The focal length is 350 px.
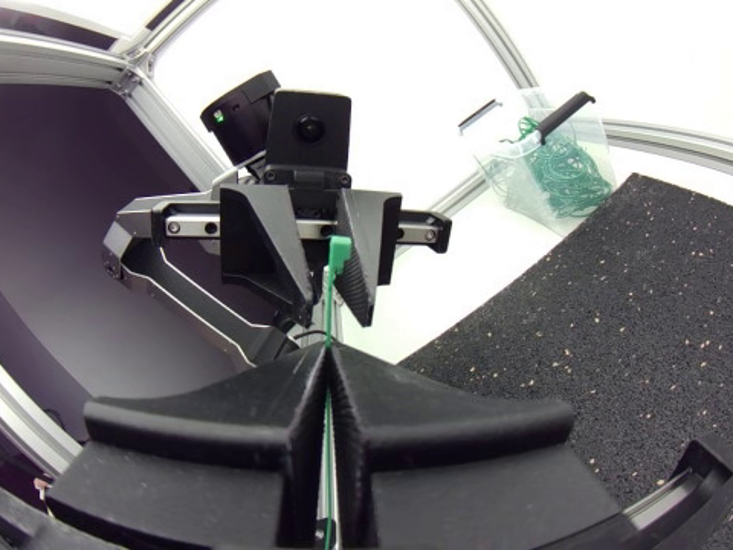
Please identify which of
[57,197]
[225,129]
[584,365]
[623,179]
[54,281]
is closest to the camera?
[225,129]

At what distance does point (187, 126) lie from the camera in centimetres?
64.4

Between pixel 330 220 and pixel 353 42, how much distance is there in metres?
0.664

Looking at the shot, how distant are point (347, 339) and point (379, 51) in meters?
0.623

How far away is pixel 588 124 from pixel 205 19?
79.2 centimetres

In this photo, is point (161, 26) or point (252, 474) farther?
point (161, 26)

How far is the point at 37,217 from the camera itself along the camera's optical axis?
102.7cm

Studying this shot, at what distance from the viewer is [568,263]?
0.411 meters

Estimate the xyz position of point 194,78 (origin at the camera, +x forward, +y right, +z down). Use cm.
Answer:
(62.5, -38.1, -44.5)

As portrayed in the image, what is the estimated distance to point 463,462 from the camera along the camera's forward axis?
0.038 metres

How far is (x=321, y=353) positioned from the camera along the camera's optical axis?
0.097 m

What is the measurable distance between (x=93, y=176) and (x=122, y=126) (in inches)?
31.86

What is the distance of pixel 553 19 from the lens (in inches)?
18.03

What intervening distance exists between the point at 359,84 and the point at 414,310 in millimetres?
494

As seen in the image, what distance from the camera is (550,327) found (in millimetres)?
362

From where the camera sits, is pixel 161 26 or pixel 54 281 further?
pixel 54 281

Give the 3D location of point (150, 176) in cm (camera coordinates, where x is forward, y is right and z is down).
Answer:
(221.7, -164.8, -75.0)

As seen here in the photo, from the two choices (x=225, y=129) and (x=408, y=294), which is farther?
(x=408, y=294)

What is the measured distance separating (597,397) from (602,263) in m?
0.185

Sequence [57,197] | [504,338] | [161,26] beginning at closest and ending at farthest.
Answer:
[504,338]
[161,26]
[57,197]

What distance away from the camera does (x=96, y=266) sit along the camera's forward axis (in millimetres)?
1319

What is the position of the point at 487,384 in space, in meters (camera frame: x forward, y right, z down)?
(0.368, 0.140, 0.125)

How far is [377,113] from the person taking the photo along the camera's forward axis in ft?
2.342
